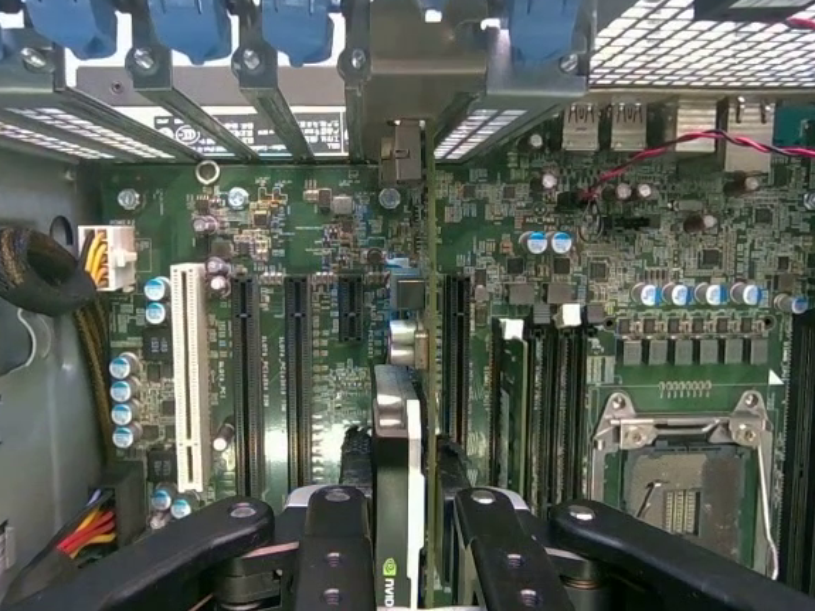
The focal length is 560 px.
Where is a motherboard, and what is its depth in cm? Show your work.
Location: (610, 365)
Edge pixels: (135, 282), (791, 345)
Apparent span = sqrt((791 - 135)^2 + (345 - 282)^2) = 659 px
Physical span: about 26.6 cm
Depth = focal length * physical span / apparent span = 560 * 26.6 / 659 = 22.6 cm
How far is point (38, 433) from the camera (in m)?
0.183
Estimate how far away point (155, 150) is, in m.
0.188
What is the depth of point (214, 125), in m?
0.148
